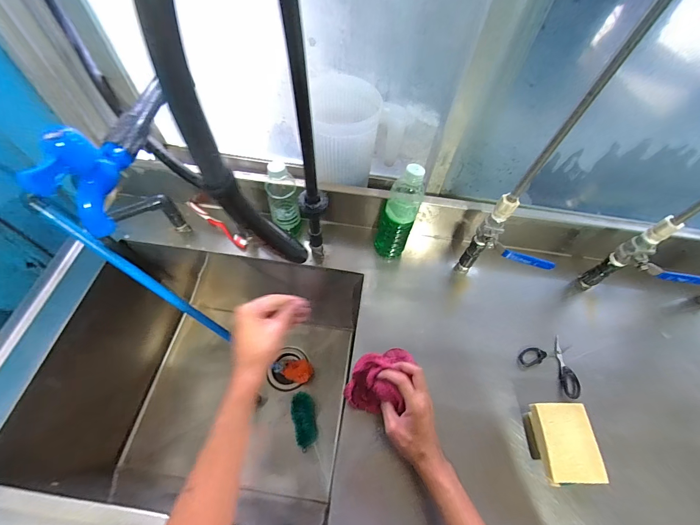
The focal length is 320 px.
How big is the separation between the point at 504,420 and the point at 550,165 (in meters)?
0.477

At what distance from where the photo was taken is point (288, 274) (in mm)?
1048

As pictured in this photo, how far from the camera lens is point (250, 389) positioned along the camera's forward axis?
37.3 centimetres

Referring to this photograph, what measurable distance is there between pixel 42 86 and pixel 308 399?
84.5cm

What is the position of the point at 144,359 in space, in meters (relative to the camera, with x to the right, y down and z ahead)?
(-0.538, 0.254, 0.828)

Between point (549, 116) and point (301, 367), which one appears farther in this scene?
point (301, 367)

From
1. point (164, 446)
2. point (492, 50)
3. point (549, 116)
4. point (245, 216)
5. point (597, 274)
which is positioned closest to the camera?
point (245, 216)

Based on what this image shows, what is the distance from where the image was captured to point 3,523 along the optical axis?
1.369ft

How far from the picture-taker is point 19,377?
0.517 metres

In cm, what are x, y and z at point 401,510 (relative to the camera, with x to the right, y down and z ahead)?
(7.5, 36.6, 46.6)

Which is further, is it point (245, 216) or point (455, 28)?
point (455, 28)

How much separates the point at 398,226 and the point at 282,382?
550 millimetres

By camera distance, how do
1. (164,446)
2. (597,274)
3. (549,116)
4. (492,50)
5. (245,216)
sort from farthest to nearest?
(164,446)
(597,274)
(549,116)
(492,50)
(245,216)

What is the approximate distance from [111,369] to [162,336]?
0.136 meters

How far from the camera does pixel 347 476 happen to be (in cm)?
47.5

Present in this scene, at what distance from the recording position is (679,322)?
64.5 cm

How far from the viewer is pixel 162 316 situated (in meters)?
0.872

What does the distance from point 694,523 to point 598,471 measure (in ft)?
0.593

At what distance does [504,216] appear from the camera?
0.499 meters

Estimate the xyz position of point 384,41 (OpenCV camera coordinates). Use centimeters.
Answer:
(5.6, -35.7, 51.0)

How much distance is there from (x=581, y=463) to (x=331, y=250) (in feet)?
1.724

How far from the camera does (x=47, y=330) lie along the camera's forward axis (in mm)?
553

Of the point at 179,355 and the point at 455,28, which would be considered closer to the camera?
the point at 455,28
